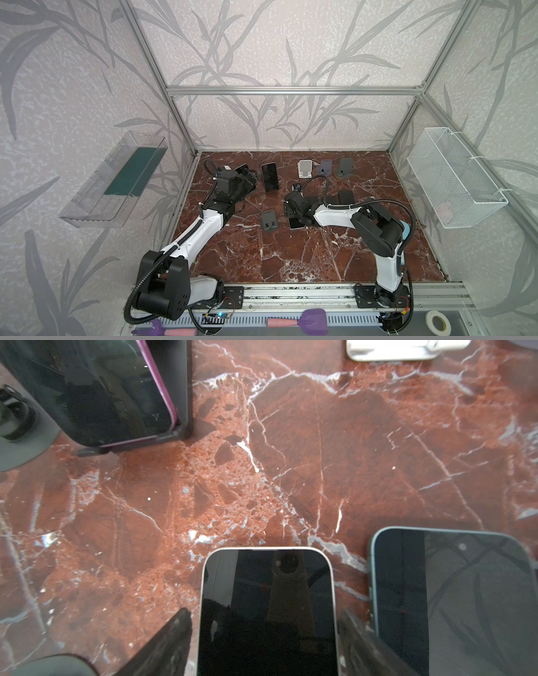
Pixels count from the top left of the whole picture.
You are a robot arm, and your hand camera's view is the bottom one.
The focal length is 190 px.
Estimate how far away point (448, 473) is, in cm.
11.6
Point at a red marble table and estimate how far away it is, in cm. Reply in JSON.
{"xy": [320, 456], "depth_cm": 12.9}
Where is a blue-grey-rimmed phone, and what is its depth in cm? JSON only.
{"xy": [454, 602], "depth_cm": 9.2}
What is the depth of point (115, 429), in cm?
12.1
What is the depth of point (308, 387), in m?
0.144
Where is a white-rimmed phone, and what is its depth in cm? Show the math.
Position in the image: (268, 602)
Edge pixels: (201, 611), (335, 611)
Size in pixels = 335 - 201 = 134 px
True size ~ 7.1 cm
Distance = focal length * true size / size in pixels = 190 * 7.1 / 134 = 10.1 cm
